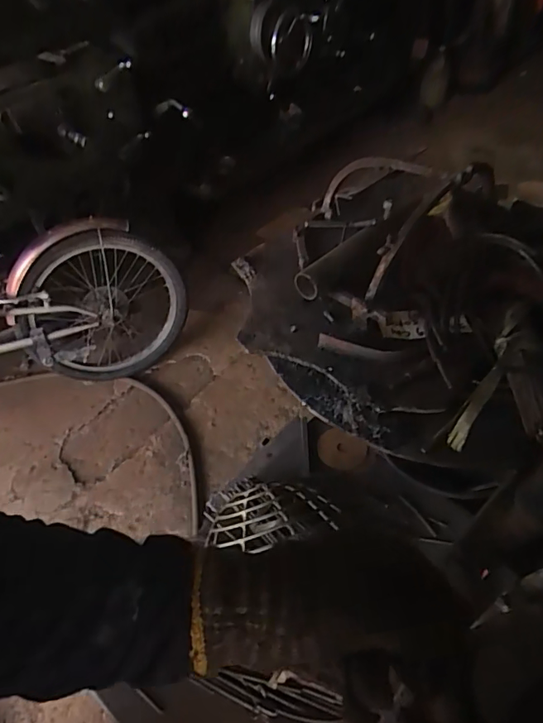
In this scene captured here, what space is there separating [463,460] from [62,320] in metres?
1.221

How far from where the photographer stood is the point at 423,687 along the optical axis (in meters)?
0.303

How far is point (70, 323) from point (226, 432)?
0.536 m

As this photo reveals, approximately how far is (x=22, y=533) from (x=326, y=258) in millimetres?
393

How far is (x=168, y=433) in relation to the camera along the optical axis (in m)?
1.472

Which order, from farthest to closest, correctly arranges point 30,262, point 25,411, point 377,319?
1. point 25,411
2. point 30,262
3. point 377,319

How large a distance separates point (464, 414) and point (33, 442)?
1374 mm

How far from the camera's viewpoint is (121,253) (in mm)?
1380

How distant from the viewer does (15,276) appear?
1.284 m

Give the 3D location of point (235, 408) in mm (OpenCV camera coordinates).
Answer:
(-109, 141, 1514)

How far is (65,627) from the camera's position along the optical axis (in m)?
0.280

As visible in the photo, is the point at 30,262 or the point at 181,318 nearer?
the point at 30,262

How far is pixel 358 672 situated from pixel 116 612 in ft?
0.502

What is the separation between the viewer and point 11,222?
135.4cm

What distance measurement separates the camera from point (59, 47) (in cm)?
129.1

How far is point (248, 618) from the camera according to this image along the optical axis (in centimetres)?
27.5

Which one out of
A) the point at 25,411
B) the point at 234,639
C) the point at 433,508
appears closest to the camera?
the point at 234,639

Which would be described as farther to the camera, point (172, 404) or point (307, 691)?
point (172, 404)

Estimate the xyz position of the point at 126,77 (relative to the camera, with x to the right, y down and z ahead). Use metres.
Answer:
(-0.465, -0.909, 1.602)

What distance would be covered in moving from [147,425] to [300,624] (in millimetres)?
1292

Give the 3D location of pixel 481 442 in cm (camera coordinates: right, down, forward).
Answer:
(18.6, 7.2, 44.4)

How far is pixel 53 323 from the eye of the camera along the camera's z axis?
1.396 metres

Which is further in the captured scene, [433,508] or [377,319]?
[433,508]
